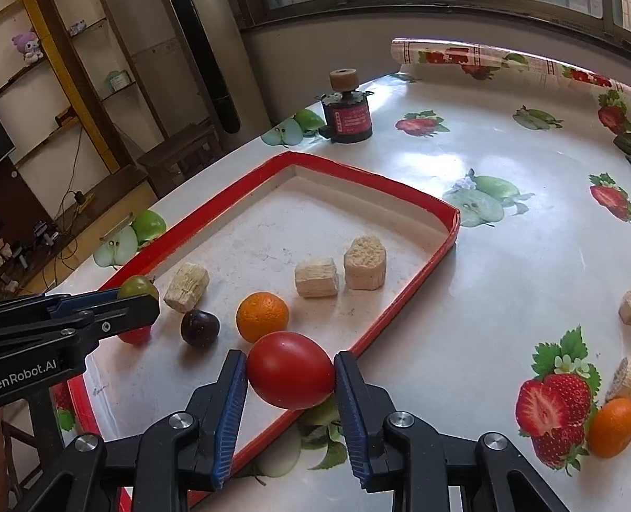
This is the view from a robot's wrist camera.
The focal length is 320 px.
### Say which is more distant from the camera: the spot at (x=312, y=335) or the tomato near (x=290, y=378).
the spot at (x=312, y=335)

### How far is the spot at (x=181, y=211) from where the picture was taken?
33.9 cm

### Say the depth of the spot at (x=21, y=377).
7.1 cm

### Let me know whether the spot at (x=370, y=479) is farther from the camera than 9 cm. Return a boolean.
false

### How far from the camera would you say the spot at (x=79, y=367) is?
9.4 cm

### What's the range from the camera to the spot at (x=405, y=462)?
6.1 cm

